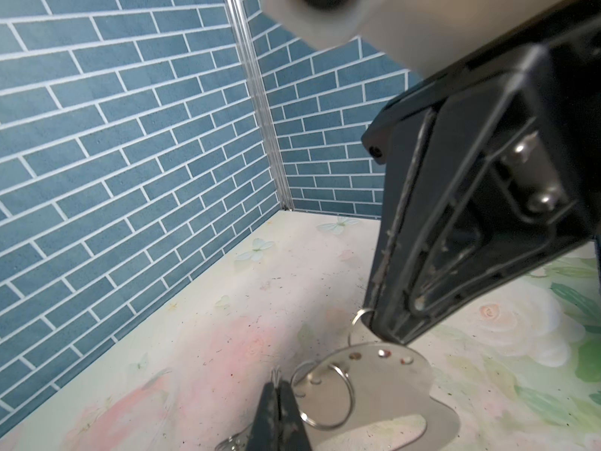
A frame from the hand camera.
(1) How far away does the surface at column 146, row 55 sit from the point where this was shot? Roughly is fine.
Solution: 54 cm
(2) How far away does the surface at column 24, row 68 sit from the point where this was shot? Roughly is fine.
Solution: 39 cm
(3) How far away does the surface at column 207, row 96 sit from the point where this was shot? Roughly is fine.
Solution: 67 cm
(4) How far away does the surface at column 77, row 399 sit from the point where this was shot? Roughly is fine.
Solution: 40 cm
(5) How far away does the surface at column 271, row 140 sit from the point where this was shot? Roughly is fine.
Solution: 84 cm
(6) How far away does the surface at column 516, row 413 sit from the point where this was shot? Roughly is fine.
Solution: 29 cm
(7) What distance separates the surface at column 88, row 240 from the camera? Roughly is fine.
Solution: 48 cm
